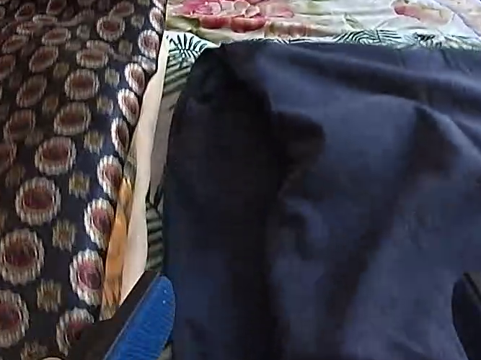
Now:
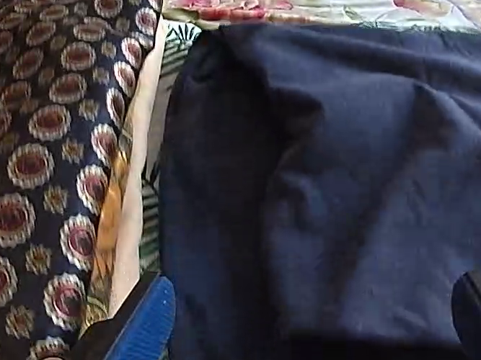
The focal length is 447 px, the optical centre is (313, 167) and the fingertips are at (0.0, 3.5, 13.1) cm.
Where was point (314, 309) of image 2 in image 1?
[316, 336]
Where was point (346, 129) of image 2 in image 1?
[347, 150]
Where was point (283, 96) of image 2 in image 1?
[285, 119]
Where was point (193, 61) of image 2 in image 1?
[196, 79]
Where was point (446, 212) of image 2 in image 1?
[446, 237]
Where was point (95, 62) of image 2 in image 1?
[99, 90]
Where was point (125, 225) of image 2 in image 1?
[130, 251]
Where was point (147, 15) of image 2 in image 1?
[149, 37]
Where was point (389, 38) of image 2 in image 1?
[390, 56]
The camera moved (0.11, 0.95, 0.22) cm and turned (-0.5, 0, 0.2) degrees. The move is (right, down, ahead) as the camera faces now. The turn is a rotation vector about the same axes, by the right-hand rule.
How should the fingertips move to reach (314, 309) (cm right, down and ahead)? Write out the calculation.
In image 1: (316, 336)
Lens distortion: too large to triangulate
Depth ≈ 14.9 cm
Right of the camera ≈ 0.1 cm
Down from the camera ≈ 4.9 cm
From the fingertips = (right, down, depth) - fingertips = (0.1, 4.9, 14.9) - (0.0, 3.5, 13.1) = (0.1, 1.4, 1.8) cm
If I closed now, would that point be between the fingertips? no
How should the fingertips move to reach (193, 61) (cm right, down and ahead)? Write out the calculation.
In image 1: (196, 79)
Lens distortion: too large to triangulate
Depth ≈ 25.2 cm
Right of the camera ≈ -7.0 cm
Down from the camera ≈ -6.2 cm
From the fingertips = (right, down, depth) - fingertips = (-7.0, -6.2, 25.2) - (0.0, 3.5, 13.1) = (-7.0, -9.7, 12.1) cm
If I closed now, would that point be between the fingertips? no
